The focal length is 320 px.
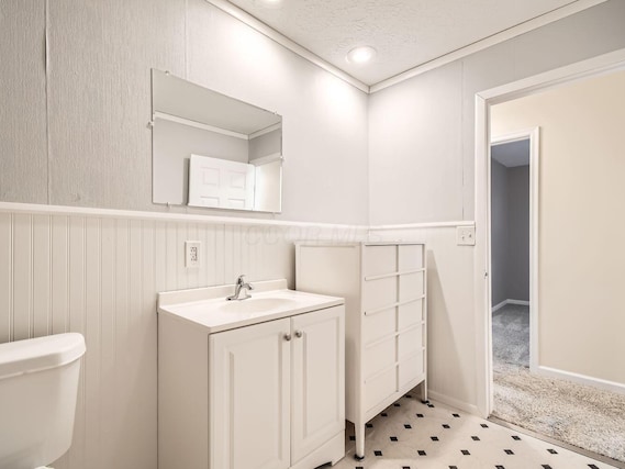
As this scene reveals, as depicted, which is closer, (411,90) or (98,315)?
(98,315)

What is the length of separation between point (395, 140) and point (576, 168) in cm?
140

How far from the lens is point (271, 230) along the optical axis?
1877mm

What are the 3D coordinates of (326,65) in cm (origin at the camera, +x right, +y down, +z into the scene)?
(10, -118, 221)

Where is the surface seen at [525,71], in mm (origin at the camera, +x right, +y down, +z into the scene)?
(1239, -946, 1851)

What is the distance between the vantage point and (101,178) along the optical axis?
1.29 meters

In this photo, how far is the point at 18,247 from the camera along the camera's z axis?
1.11m

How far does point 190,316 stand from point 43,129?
87 cm

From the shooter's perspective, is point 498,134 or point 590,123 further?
point 498,134

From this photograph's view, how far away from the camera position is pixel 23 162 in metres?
1.13

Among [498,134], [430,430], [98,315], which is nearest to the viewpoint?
[98,315]

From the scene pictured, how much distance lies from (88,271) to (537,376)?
10.0ft

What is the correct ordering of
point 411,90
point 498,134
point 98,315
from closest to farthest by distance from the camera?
point 98,315 < point 411,90 < point 498,134

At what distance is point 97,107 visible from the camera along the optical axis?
1.27m

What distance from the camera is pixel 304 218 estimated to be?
6.82 ft

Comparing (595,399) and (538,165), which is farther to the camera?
(538,165)

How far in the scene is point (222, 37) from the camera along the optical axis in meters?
1.65

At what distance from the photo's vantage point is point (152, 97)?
4.67 ft

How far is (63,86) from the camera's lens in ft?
3.95

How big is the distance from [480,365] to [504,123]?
208cm

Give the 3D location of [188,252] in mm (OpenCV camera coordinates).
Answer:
(-588, 83, 1509)

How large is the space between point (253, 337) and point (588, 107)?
2897 millimetres

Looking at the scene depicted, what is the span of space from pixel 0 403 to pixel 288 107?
1.82 meters
